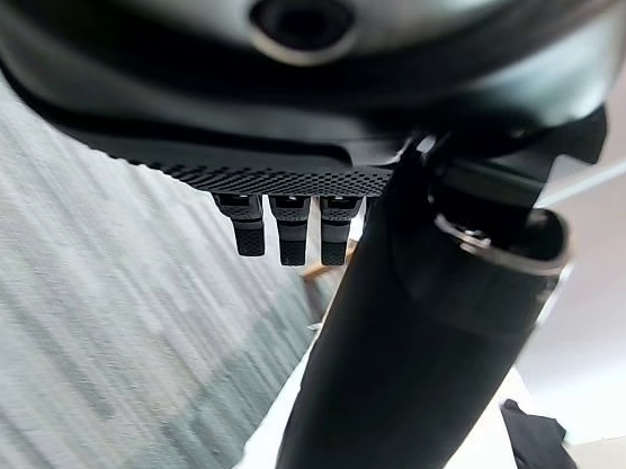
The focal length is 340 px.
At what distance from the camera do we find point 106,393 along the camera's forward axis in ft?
2.245

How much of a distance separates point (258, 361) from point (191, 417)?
286mm

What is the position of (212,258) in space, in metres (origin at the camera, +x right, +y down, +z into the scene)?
(-0.321, 0.077, 1.090)

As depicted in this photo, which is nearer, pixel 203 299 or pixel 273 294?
pixel 203 299

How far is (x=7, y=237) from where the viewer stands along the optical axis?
0.660m

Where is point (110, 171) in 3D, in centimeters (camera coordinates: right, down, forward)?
(-52.6, -16.2, 91.8)

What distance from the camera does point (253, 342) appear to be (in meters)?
1.087

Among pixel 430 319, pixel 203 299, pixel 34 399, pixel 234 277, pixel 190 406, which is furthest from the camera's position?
pixel 234 277

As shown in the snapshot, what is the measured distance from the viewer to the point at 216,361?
940mm

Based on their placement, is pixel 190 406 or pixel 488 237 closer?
pixel 488 237

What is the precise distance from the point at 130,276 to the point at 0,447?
15.58 inches

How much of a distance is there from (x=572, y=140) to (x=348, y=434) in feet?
0.241

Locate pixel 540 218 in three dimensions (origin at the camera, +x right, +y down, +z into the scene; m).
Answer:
(0.045, -0.003, 0.067)

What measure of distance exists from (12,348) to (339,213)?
72.2cm

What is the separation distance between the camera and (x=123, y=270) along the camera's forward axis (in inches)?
32.54

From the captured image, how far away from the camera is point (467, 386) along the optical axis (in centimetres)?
6.4

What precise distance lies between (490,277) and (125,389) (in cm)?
85.1

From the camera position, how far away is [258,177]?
8.7 cm

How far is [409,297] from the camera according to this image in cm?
6.3

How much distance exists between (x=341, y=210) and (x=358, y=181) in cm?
6.9

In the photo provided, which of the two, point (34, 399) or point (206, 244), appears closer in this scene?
point (34, 399)

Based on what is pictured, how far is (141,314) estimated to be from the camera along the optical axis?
819 mm

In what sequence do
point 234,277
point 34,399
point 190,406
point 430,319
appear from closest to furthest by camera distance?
point 430,319
point 34,399
point 190,406
point 234,277
